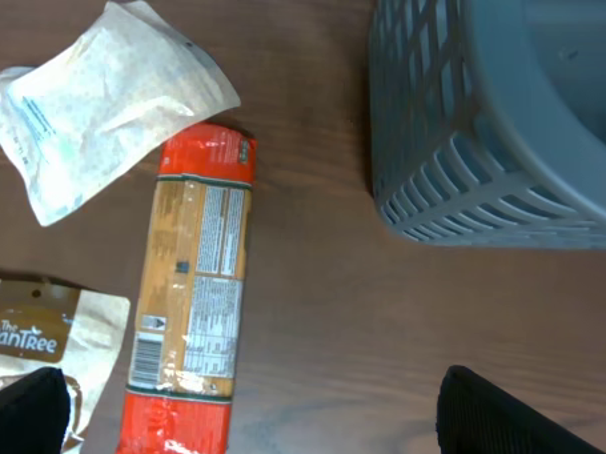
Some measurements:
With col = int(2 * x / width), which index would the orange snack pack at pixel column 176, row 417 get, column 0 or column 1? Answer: Column 0.
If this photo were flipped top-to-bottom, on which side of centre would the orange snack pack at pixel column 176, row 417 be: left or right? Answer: Left.
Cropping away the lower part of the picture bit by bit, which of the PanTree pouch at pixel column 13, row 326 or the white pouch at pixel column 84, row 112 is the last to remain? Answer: The white pouch.
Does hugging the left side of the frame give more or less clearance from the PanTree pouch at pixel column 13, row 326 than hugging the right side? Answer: Less.
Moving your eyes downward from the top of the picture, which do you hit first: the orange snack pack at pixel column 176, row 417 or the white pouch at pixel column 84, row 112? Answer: The white pouch.
